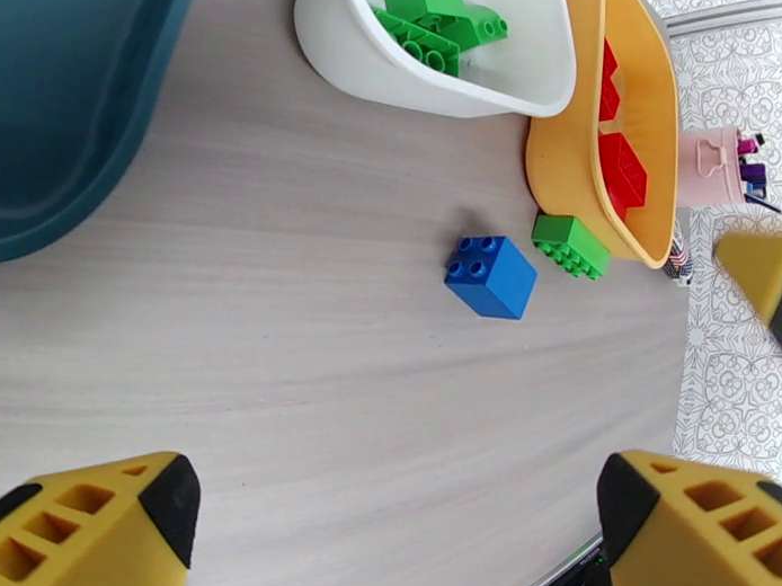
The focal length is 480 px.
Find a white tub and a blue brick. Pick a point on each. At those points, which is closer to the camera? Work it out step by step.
White tub: at (369, 65), depth ≈ 18.2 cm
Blue brick: at (491, 276), depth ≈ 24.7 cm
Comparison: 18.2 < 24.7
Closer to the camera: white tub
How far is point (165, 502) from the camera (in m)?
0.078
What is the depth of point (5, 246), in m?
0.087
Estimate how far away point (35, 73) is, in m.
0.134
